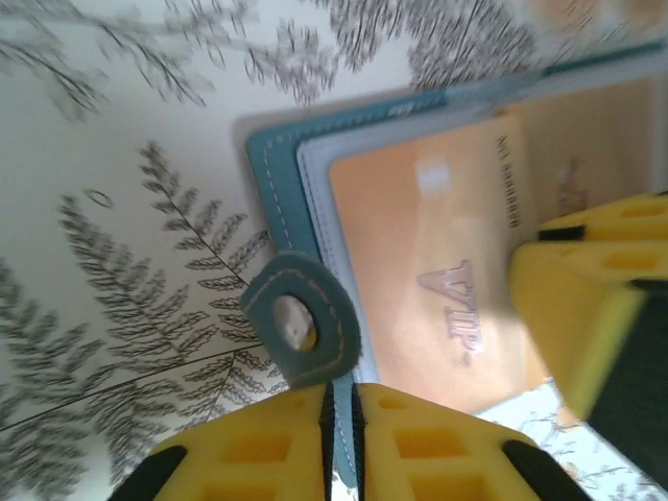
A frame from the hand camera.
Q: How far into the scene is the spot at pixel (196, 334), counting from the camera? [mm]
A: 98 mm
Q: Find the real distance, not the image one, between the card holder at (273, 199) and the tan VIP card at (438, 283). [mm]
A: 49 mm
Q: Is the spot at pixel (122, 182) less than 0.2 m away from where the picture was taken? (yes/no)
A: yes
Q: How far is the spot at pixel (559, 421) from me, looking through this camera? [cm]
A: 16.2 cm
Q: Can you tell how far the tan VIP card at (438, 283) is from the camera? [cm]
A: 11.1 cm
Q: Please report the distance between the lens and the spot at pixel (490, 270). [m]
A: 0.114 m
